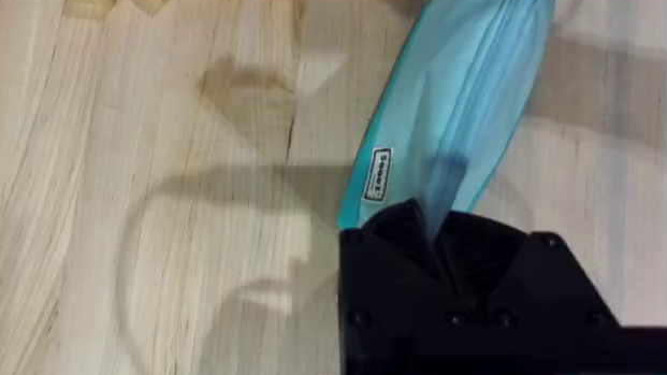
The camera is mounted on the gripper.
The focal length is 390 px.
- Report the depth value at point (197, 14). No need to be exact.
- 28 cm
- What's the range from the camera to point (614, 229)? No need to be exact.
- 29 cm
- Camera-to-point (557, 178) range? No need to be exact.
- 29 cm
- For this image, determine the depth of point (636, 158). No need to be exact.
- 29 cm
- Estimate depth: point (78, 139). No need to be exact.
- 27 cm
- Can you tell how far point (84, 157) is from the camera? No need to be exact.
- 27 cm
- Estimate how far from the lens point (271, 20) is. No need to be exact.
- 29 cm
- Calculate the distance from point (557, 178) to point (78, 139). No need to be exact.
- 34 cm
